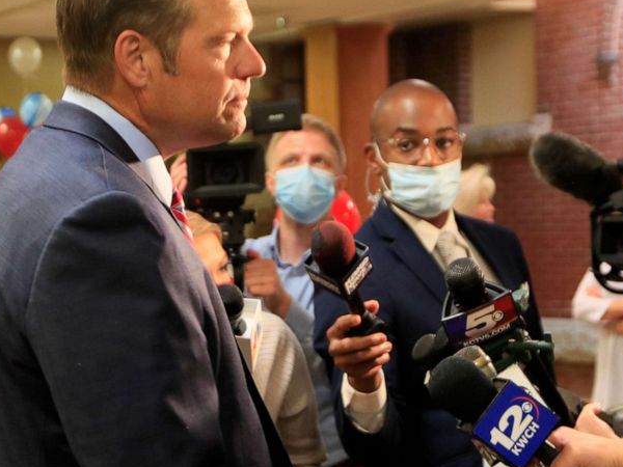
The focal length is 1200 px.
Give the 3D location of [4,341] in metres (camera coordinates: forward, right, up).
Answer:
(1.52, -0.38, -0.14)

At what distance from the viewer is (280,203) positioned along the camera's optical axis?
391cm

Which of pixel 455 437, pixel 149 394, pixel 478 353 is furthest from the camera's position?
pixel 455 437

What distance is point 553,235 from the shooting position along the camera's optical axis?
1096 centimetres

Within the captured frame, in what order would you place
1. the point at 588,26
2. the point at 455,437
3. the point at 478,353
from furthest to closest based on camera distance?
the point at 588,26 > the point at 455,437 > the point at 478,353

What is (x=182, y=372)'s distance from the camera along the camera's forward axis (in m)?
1.48

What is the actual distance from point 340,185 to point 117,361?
270 cm

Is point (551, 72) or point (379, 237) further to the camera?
point (551, 72)

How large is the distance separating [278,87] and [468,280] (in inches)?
419

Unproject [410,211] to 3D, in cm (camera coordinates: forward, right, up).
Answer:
(295, 24, 5)

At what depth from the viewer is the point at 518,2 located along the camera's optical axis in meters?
11.1

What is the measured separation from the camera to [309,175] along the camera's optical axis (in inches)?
154

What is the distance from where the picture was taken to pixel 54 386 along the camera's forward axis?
1.46 meters

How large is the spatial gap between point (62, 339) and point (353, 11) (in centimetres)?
883

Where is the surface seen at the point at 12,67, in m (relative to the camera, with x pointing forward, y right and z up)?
(10.72, -2.63, 1.46)

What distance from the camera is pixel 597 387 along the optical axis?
4498mm

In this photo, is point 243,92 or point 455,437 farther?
point 455,437

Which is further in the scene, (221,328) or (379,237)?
(379,237)

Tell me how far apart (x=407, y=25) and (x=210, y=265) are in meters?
9.18

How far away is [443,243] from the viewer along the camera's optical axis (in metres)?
2.89

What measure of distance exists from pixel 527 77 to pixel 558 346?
9.46ft

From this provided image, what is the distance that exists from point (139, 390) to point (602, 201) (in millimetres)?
1574

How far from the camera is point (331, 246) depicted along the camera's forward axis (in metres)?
2.15
